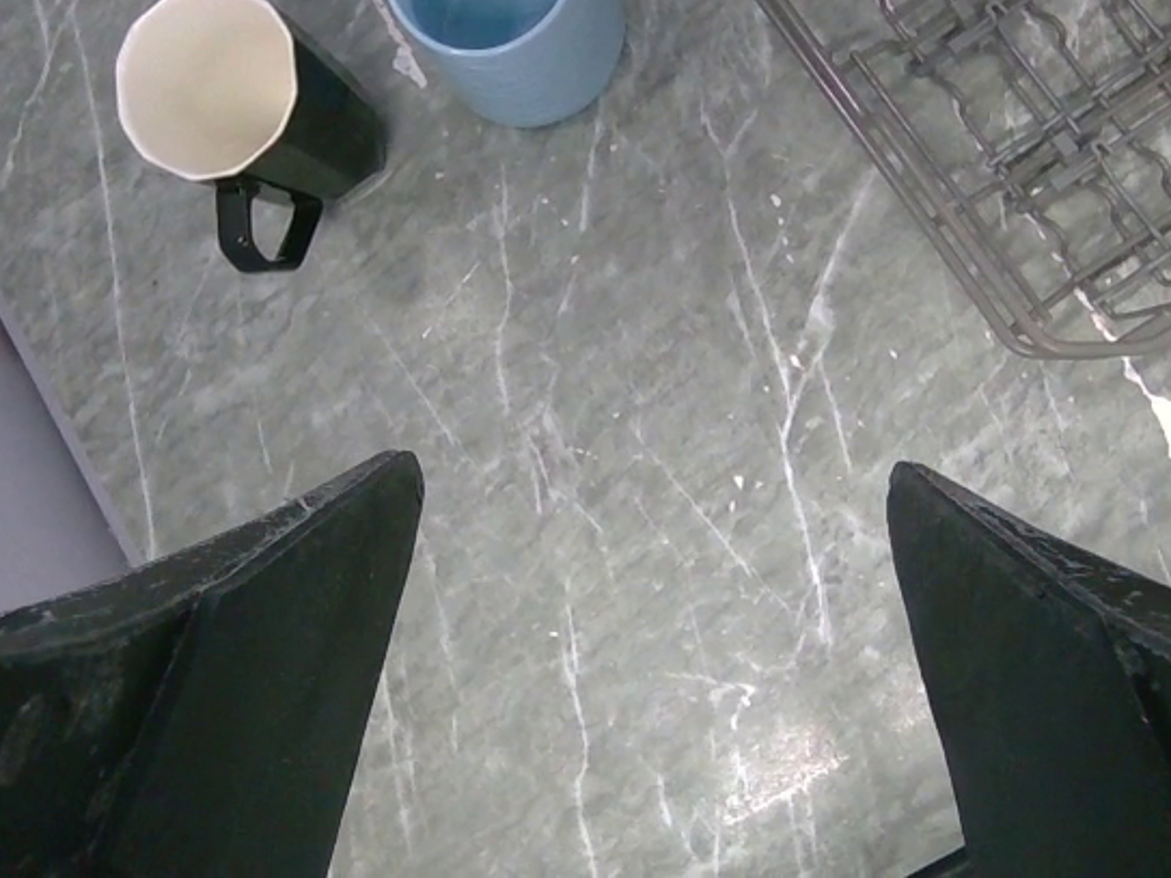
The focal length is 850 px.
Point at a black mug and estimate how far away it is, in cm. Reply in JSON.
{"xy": [231, 100], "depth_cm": 40.0}
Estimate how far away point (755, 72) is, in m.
0.44
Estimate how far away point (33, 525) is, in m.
0.46
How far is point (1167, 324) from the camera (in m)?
0.41
